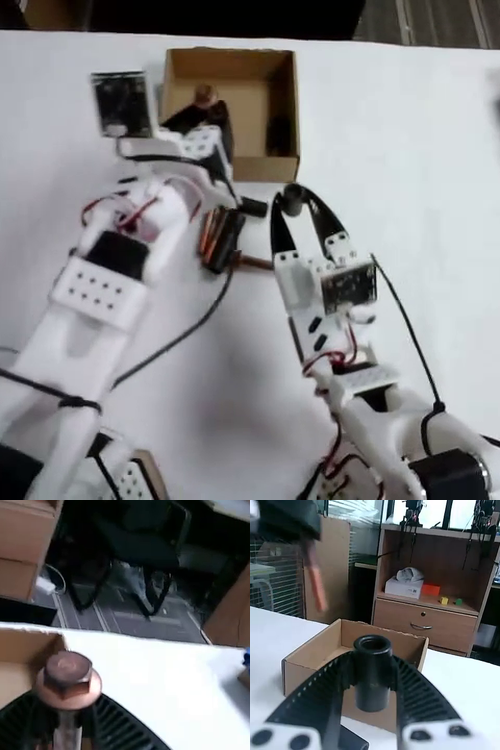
hey which is further back, the bolt at column 65, row 680 or pixel column 220, row 721

Pixel column 220, row 721

what is distance of pixel column 216, row 521 to the camera
Give it in inches.

About 90.6 inches

What's the camera's distance to pixel column 23, row 559 in inches?

About 45.7 inches

nearer the camera? pixel column 99, row 633 or pixel column 187, row 564

Pixel column 99, row 633

What depth would a depth sensor at the camera report for pixel column 107, row 724 in inches?

About 4.2 inches

